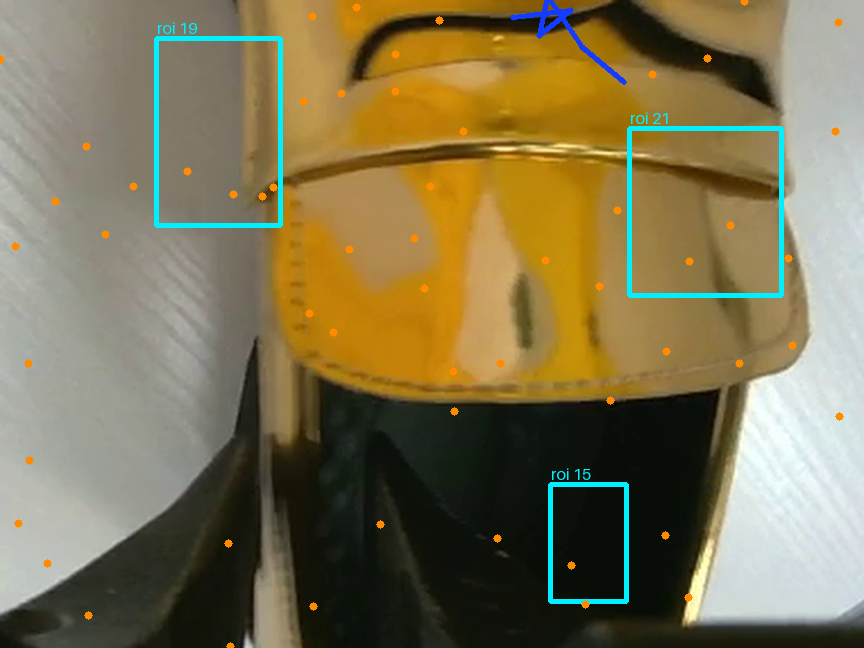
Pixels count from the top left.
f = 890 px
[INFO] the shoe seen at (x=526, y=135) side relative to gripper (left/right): right
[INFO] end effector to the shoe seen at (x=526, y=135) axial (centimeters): 0.5
